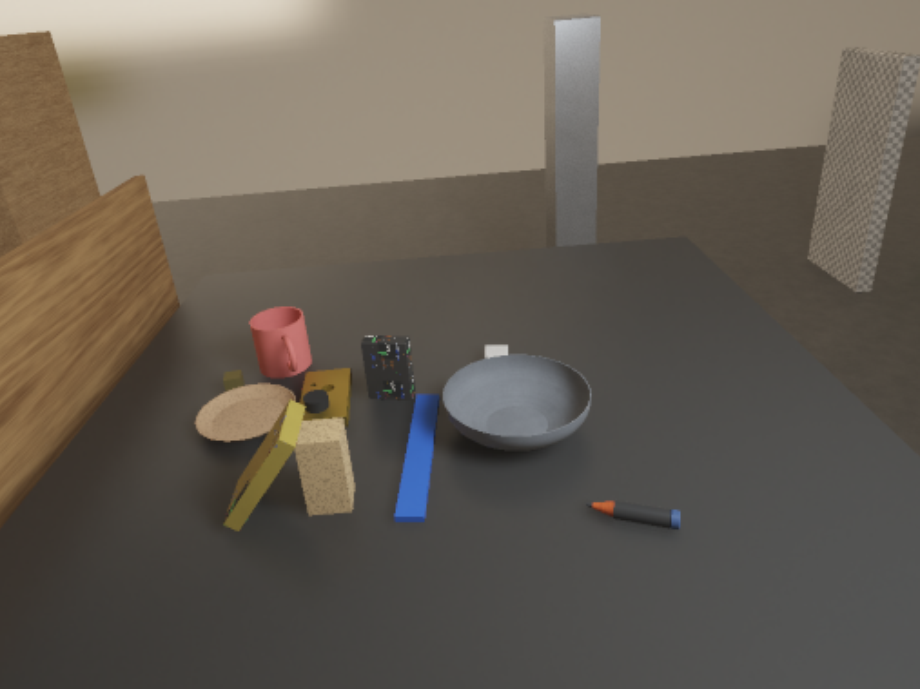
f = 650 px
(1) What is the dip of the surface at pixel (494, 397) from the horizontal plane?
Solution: 24 degrees
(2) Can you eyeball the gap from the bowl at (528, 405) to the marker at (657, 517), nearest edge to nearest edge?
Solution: 8.0 centimetres
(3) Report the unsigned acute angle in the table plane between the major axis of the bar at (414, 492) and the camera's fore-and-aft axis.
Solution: 5 degrees
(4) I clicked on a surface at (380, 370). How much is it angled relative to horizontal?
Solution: 90 degrees
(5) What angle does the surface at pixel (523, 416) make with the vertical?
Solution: 89 degrees
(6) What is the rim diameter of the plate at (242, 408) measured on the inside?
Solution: 13.0 centimetres
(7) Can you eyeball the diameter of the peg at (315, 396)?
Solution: 3.3 centimetres
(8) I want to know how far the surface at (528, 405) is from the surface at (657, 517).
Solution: 24.3 centimetres
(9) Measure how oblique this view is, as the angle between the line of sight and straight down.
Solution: 61 degrees
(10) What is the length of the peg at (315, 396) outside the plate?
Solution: 1.6 centimetres
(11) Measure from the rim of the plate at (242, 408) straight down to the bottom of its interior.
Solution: 1.2 centimetres
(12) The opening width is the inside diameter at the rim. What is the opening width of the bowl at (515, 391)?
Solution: 17.7 centimetres
